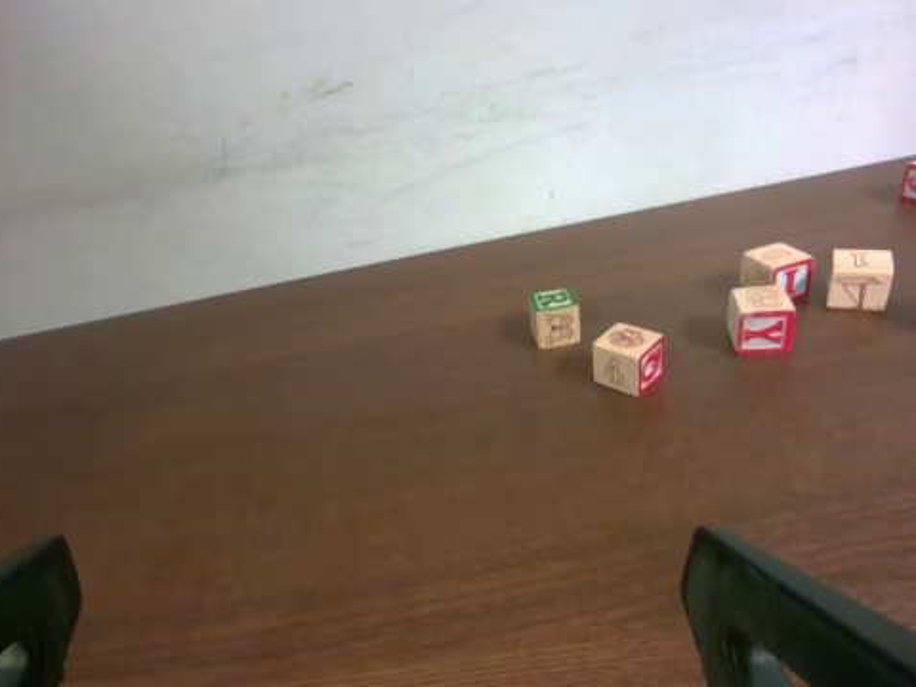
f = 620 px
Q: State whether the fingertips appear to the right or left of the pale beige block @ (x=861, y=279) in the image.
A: Left.
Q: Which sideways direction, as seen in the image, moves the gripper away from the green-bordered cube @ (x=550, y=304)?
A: Left.
